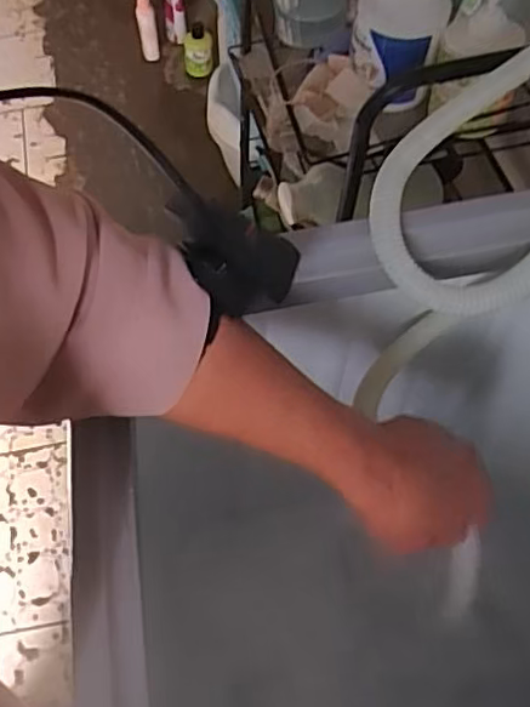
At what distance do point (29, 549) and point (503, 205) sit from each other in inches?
38.32

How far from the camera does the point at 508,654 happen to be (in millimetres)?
809

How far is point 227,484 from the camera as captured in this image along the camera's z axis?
2.879 ft

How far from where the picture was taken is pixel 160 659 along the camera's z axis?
0.800 metres

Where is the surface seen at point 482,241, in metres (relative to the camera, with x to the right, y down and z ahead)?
(0.128, -0.068, 0.441)

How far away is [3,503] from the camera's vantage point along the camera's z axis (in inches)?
46.65

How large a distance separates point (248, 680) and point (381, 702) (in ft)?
0.456

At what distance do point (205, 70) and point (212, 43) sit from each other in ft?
0.205

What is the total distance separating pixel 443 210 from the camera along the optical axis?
0.441m

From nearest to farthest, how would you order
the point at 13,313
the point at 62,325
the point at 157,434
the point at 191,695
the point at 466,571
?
the point at 13,313 → the point at 62,325 → the point at 466,571 → the point at 191,695 → the point at 157,434

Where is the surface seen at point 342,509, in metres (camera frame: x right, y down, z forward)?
(0.088, 0.181, 0.877)

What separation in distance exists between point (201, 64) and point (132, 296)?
1.431 m

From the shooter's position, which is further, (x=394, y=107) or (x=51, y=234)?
(x=394, y=107)

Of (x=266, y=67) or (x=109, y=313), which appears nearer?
(x=109, y=313)

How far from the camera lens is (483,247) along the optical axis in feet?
1.453

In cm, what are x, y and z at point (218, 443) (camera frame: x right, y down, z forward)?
(-5.8, 10.6, 87.7)

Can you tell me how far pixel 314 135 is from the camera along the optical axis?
672 mm

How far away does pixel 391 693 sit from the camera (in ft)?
2.625

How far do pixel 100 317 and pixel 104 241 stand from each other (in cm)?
3.1

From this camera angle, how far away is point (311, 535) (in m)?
0.867

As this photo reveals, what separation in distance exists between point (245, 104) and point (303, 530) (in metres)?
0.601

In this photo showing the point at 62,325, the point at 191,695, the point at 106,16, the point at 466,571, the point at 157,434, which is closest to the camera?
the point at 62,325

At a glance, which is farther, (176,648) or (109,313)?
(176,648)
